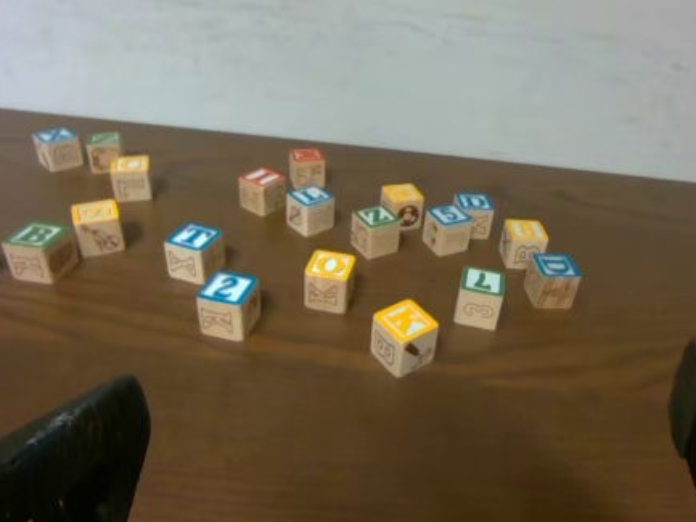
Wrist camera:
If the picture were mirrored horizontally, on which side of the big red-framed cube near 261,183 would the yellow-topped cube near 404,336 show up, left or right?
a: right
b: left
b
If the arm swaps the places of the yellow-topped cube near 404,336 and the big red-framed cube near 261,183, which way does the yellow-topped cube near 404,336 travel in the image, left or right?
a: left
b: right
a
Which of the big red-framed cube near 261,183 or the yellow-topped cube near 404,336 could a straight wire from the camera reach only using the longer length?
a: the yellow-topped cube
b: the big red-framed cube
b
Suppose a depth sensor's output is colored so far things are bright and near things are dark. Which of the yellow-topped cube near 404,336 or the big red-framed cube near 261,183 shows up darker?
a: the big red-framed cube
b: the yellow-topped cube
b
